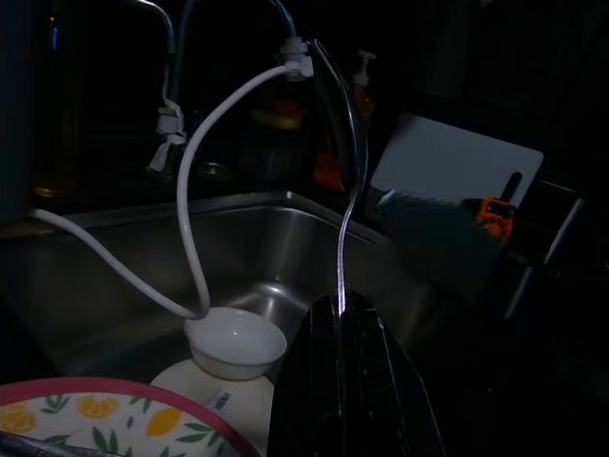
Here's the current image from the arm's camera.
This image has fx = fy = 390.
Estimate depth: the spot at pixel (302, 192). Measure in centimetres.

It's roughly 70.2 cm from the lens.

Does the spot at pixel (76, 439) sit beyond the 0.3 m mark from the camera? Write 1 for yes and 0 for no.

0

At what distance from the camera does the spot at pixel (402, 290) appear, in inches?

It's roughly 23.1 in from the lens.

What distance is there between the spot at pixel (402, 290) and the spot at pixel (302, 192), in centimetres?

My estimate is 25.0 cm.

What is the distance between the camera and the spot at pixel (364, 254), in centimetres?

The depth is 63.8 cm.

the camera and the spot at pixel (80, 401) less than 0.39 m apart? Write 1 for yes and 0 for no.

1

